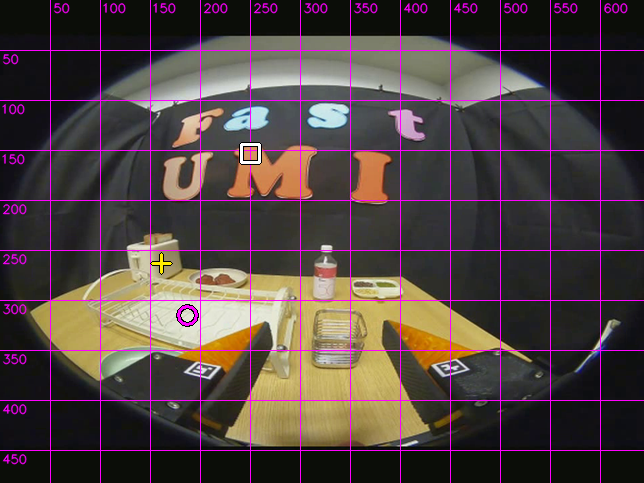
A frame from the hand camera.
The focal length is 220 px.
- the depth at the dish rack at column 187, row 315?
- 40.0 centimeters
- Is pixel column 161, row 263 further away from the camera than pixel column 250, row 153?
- no
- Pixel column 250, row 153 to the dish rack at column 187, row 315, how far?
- 73.1 centimeters
